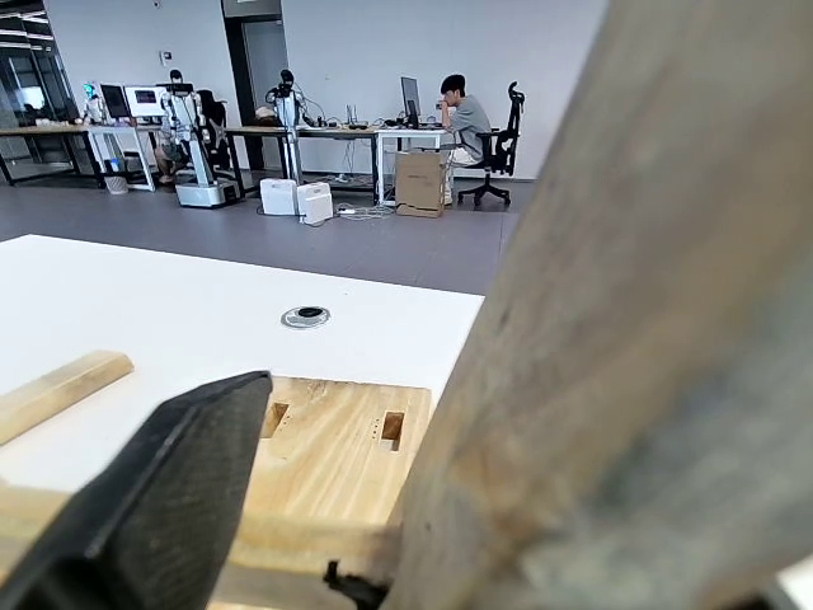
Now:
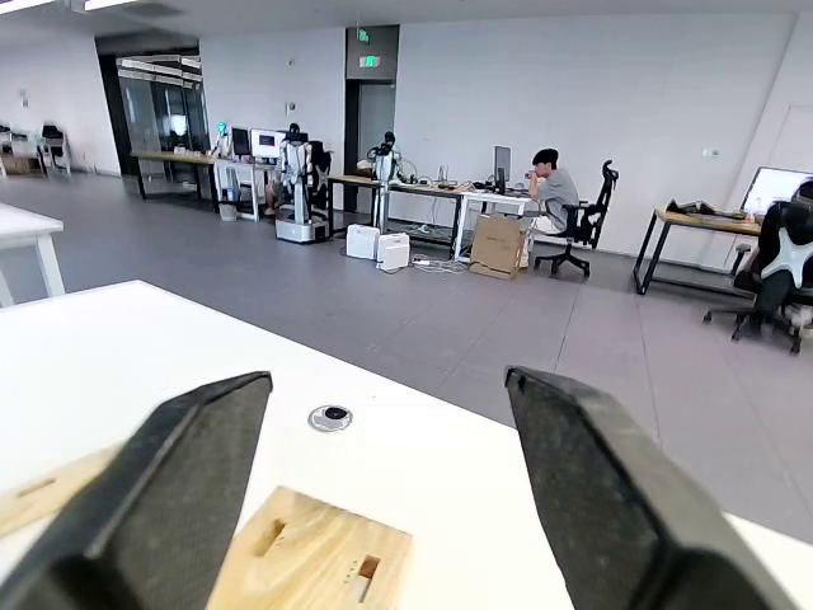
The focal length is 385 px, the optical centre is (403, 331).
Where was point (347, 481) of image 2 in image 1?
[340, 362]
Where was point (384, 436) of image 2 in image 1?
[366, 321]
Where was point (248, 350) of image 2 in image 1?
[189, 275]
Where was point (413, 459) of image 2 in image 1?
[402, 333]
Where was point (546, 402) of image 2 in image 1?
on the gripper
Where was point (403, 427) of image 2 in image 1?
[383, 311]
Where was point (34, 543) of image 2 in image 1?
on the gripper
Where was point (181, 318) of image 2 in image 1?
[96, 260]
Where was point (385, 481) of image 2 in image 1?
[380, 354]
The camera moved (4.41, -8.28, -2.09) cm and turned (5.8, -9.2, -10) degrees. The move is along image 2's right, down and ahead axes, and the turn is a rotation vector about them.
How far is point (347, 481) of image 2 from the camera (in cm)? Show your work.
Same point in image 1: (340, 362)
Lens distortion: small
Without the rotation = (340, 362) rotated by (-5.8, 9.2, 10) degrees = (394, 395)
Disparity in y = 395 - 481 = -86 px
Pixels from centre = 395 - 331 = 64 px
Depth = (focal length * move down - pixels from centre * move ahead) / disparity = (385 * (-8.28) - 64 * (-2.09)) / (-86) = (-3187.8 - (-133.76)) / (-86) = -3054.04 / (-86) = 35.5 cm
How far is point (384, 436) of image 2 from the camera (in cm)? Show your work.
Same point in image 1: (366, 321)
Lens distortion: small
Without the rotation = (366, 321) rotated by (-5.8, 9.2, 10) degrees = (427, 359)
Disparity in y = 359 - 436 = -77 px
Pixels from centre = 359 - 331 = 28 px
Depth = (focal length * move down - pixels from centre * move ahead) / disparity = (385 * (-8.28) - 28 * (-2.09)) / (-77) = (-3187.8 - (-58.52)) / (-77) = -3129.28 / (-77) = 40.6 cm
